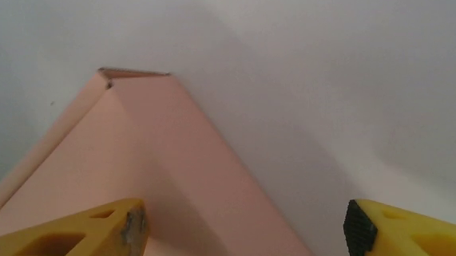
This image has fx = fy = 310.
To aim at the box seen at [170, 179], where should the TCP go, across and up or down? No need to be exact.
23 millimeters left, then 10 millimeters up

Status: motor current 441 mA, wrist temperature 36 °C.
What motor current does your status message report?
441 mA

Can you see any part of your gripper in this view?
Yes, two yellow gripper fingers show at the bottom edge.

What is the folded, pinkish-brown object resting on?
It is resting on a plain, pale grey surface.

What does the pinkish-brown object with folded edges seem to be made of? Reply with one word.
Cardboard

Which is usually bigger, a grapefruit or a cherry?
A grapefruit is usually much bigger than a cherry.

